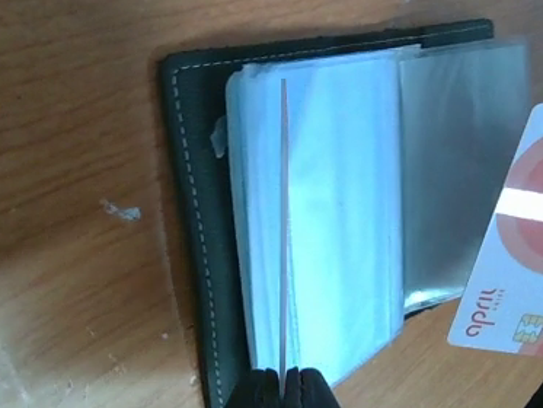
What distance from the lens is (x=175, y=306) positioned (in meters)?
0.14

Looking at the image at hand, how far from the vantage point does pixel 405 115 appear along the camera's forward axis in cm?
18.7

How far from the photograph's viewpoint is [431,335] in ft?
0.78

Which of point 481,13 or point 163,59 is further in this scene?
point 481,13

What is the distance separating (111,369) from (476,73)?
15.5 centimetres

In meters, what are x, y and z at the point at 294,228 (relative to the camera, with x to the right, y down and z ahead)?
(0.006, 0.006, 0.149)

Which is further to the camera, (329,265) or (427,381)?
(427,381)

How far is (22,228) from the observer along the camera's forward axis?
11.5cm

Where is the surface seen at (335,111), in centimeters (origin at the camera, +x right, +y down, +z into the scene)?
(1.7, -2.5, 15.3)

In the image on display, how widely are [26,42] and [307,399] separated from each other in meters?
0.08

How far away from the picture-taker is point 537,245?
179 millimetres

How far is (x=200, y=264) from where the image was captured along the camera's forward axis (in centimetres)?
14.0

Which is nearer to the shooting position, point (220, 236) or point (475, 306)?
point (220, 236)

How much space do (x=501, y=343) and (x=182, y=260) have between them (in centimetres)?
11.9

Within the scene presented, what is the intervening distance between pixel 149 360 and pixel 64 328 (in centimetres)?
2.5

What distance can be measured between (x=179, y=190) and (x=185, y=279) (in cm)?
2.4

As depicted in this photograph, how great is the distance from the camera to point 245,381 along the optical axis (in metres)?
0.09

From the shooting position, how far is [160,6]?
0.423ft

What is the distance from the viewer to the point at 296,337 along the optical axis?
15.6 centimetres

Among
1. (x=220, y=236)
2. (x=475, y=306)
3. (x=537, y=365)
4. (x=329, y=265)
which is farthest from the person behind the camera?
(x=537, y=365)

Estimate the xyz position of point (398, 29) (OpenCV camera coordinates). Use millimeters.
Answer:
(42, -58, 190)

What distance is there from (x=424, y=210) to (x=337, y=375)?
67 mm

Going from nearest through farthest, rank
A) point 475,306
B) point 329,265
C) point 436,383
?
point 329,265, point 475,306, point 436,383
